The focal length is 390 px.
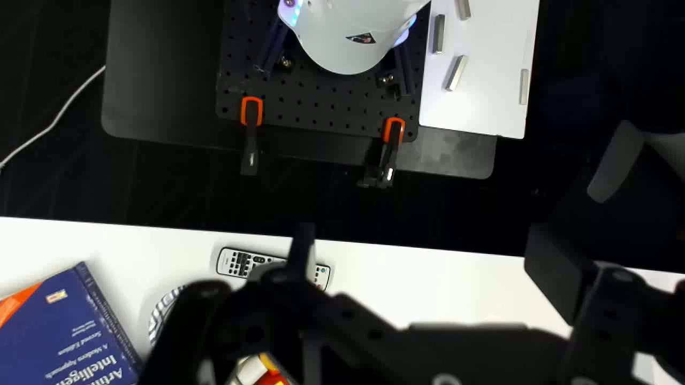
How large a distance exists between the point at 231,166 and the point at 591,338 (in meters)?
1.43

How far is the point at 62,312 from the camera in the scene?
24.20 inches

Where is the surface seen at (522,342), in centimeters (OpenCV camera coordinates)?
(4.1, 3.5, 9.2)

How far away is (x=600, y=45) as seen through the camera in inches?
64.23

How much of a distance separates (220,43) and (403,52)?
1.070ft

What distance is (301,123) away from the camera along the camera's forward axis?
2.333ft

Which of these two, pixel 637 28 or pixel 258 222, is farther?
pixel 637 28

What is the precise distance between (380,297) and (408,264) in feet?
0.28

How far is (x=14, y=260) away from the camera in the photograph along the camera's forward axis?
0.63 metres

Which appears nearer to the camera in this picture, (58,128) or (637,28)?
(58,128)

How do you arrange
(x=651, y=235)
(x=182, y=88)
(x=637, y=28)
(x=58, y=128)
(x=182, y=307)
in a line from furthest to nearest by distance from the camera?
(x=637, y=28)
(x=58, y=128)
(x=651, y=235)
(x=182, y=88)
(x=182, y=307)

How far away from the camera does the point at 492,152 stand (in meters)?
0.82

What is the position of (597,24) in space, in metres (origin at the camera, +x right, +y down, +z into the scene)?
(1.044, -0.703, 1.626)

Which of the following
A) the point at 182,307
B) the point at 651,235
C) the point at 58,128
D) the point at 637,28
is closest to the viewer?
the point at 182,307

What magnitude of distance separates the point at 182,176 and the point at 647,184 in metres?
1.49

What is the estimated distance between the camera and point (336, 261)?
2.484 ft

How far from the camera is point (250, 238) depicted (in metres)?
0.72

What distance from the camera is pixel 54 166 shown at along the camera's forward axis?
1.32m

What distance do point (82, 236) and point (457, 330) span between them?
0.72 meters

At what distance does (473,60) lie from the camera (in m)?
0.78

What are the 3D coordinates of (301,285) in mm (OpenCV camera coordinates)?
(-12, 26, 112)

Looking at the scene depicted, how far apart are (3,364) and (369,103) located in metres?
0.72

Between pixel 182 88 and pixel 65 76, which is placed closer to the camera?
pixel 182 88
